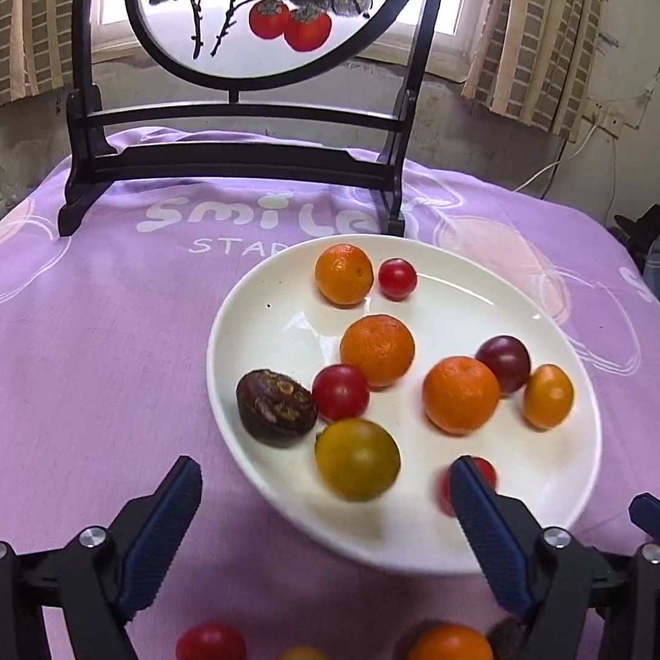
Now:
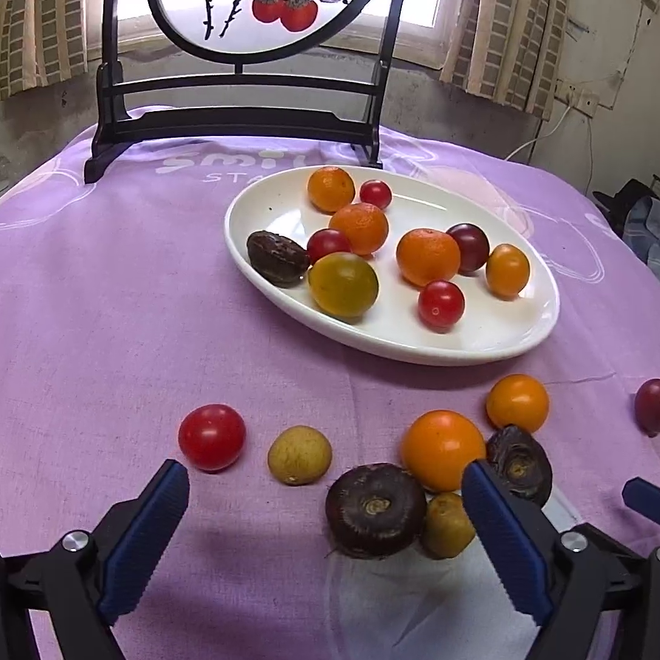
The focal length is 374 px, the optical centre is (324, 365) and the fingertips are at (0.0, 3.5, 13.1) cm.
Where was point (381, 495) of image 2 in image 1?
out of view
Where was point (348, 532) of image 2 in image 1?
out of view
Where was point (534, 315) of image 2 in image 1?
[571, 455]
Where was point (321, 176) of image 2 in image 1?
[333, 260]
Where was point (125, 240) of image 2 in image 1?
[95, 347]
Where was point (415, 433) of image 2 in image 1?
[424, 652]
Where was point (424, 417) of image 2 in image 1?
[435, 634]
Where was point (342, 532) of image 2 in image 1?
out of view
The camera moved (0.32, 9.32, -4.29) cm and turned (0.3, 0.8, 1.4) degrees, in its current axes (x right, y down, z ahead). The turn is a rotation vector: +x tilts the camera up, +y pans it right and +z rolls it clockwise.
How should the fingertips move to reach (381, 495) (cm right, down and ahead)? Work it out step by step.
Match in image 1: out of view, so can't triangulate
Depth ≈ 14.6 cm
Right of the camera ≈ 2.3 cm
Down from the camera ≈ 5.3 cm
Offset = (right, down, depth) − fingertips = (2.3, 5.3, 14.6) − (0.0, 3.5, 13.1) = (2.3, 1.8, 1.5) cm
Between the fingers? no
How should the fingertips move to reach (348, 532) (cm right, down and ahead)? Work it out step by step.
Match in image 1: out of view, so can't triangulate
Depth ≈ 13.6 cm
Right of the camera ≈ 1.0 cm
Down from the camera ≈ 6.5 cm
Offset = (right, down, depth) − fingertips = (1.0, 6.5, 13.6) − (0.0, 3.5, 13.1) = (1.0, 3.0, 0.5) cm
Between the fingers? no
